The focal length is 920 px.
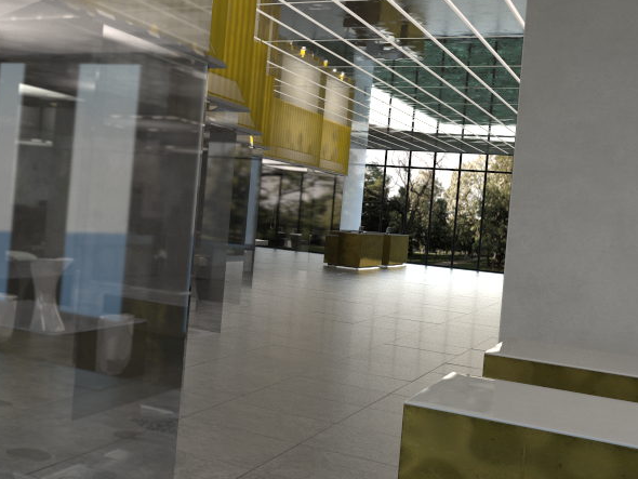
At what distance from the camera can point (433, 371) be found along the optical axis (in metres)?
15.2

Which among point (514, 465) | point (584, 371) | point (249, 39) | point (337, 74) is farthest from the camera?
point (337, 74)

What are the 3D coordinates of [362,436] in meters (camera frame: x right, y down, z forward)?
(0.37, 1.99, 10.07)

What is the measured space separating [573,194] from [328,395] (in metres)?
3.59

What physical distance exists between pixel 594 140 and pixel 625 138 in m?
0.29

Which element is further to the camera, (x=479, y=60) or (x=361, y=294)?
(x=361, y=294)

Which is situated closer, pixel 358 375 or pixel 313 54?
pixel 358 375

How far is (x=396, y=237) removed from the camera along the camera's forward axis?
156 feet

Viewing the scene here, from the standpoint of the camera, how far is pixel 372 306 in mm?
24791

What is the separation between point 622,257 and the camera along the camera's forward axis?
1148 centimetres

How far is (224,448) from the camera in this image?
8.71 metres

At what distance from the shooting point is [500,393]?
671 centimetres

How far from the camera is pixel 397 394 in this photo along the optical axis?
1279 cm

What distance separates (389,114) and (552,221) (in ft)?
76.5

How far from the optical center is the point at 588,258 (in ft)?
37.9

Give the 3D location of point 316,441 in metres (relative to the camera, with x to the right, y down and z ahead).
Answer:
(-0.07, 1.96, 9.52)

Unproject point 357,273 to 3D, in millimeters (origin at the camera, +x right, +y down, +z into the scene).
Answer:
(1321, 1291, 38644)

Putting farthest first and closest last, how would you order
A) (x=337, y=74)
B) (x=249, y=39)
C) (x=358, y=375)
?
1. (x=337, y=74)
2. (x=249, y=39)
3. (x=358, y=375)

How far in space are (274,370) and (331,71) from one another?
43.6 feet

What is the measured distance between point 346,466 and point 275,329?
9.13m

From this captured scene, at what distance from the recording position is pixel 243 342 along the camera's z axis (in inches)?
615

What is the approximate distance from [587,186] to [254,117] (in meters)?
10.5

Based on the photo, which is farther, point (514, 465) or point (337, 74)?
point (337, 74)
